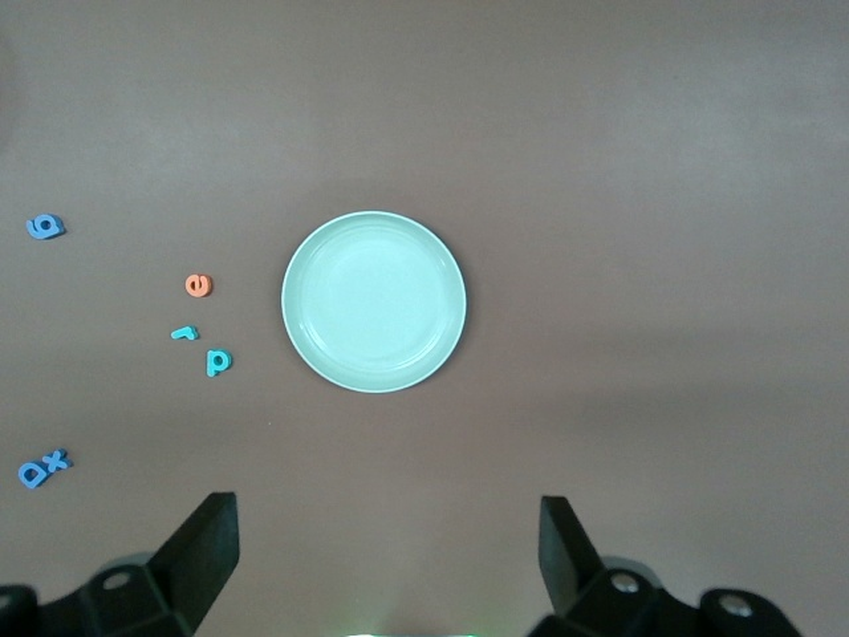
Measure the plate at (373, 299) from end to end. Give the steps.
True size ≈ 19.9 cm
Edges: (281, 301), (466, 301)
Apparent size = 466 - 281 = 185 px
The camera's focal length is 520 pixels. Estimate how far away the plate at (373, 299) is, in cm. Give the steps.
Depth = focal length × true size / apparent size = 520 × 19.9 / 185 = 55.9 cm
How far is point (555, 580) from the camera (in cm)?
13.1
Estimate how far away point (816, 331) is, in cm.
58.2
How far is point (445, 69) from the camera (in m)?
0.53
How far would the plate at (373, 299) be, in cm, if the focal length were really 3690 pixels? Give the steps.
Depth = focal length × true size / apparent size = 3690 × 19.9 / 185 = 396.9 cm
